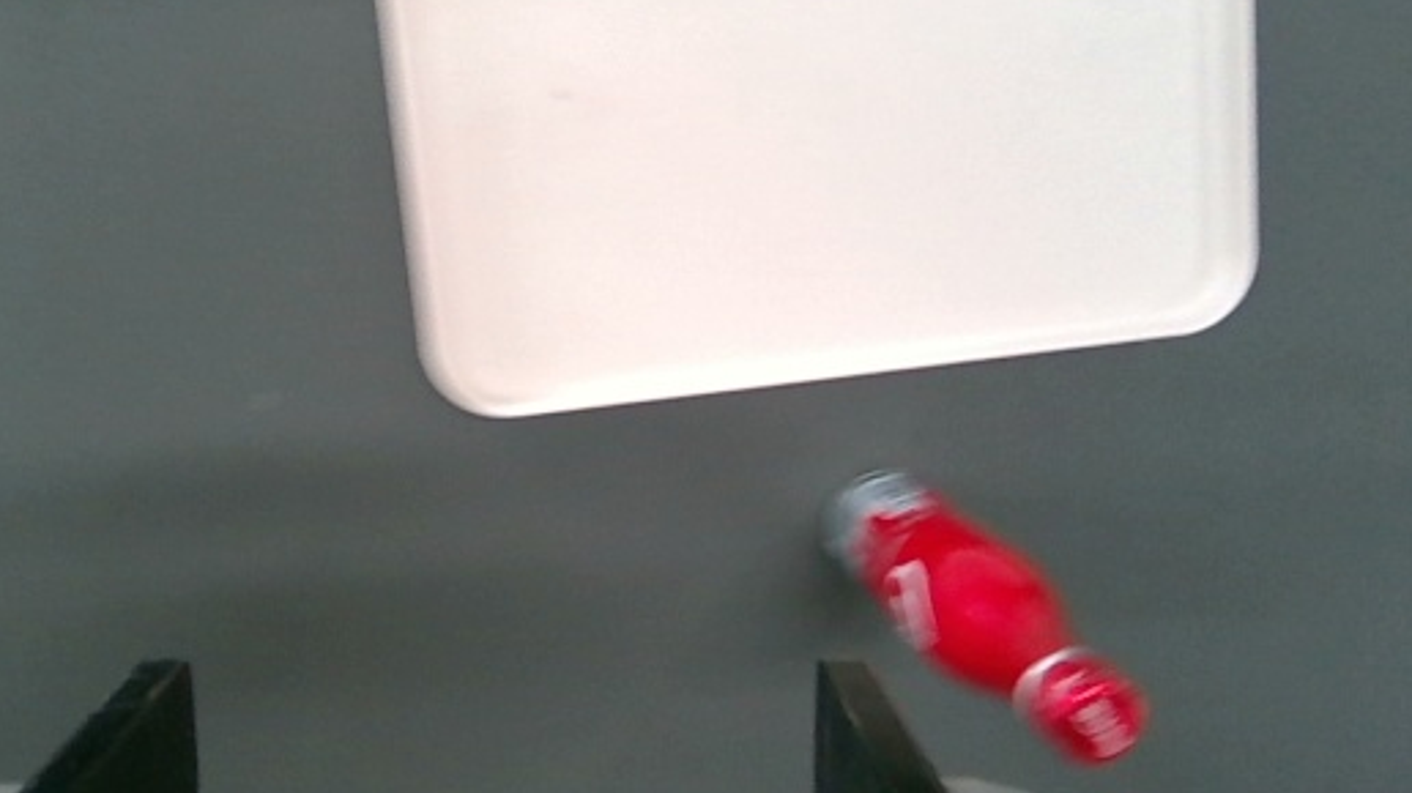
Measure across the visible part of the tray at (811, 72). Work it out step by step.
Physical size ≈ 39.0 cm
Edges: (391, 106), (1255, 36)
Size in pixels = √((1255 - 391)² + (106 - 36)²) = 867 px
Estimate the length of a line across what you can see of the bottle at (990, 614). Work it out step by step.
Physical size ≈ 4.8 cm
Edges: (944, 670), (1030, 567)
Size in pixels = √((1030 - 944)² + (670 - 567)²) = 134 px
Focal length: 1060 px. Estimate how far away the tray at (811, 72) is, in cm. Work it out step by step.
Depth = focal length × physical size / size in pixels = 1060 × 39.0 / 867 = 47.7 cm
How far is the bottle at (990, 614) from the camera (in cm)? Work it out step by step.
Depth = focal length × physical size / size in pixels = 1060 × 4.8 / 134 = 38.0 cm
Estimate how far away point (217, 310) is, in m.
0.453
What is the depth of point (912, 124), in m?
0.469
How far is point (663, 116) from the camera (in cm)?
45.9
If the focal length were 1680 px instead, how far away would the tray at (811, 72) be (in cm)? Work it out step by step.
Depth = focal length × physical size / size in pixels = 1680 × 39.0 / 867 = 75.6 cm
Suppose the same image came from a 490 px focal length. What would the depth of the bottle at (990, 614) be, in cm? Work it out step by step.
Depth = focal length × physical size / size in pixels = 490 × 4.8 / 134 = 17.6 cm
